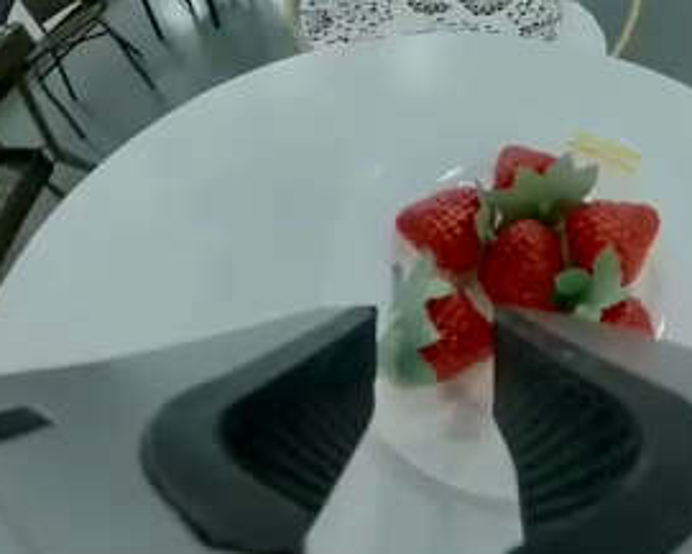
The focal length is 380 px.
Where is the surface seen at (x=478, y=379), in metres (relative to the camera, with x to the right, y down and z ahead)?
(0.044, 0.037, 0.134)

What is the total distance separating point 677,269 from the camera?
12.3cm

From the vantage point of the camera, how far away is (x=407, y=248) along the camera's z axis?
0.156 metres

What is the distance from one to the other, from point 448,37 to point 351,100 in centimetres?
8.2

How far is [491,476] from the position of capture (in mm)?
126

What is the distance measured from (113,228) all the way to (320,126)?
141 mm

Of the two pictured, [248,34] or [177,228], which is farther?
[248,34]

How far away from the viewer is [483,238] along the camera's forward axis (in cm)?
13.0

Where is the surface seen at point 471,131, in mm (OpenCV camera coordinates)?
(63, -72, 179)

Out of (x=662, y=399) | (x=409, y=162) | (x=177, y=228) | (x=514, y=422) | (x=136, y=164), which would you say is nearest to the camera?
(x=662, y=399)

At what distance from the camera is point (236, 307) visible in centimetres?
18.4

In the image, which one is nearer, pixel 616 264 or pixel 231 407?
pixel 231 407

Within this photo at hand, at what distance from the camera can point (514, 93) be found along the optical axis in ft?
0.588

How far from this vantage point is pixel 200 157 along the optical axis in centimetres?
23.3

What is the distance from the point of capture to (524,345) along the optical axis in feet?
0.303

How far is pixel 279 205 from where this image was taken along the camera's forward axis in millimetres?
198

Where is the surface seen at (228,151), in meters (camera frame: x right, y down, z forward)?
(-0.073, -0.071, 0.227)

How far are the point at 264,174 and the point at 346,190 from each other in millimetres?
51

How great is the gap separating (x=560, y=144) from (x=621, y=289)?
0.293 feet

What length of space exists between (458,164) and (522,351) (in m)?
0.107

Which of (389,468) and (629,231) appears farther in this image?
(389,468)

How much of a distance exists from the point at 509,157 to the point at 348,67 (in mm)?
141

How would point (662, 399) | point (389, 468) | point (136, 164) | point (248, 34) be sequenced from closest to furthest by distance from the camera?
point (662, 399) → point (389, 468) → point (136, 164) → point (248, 34)
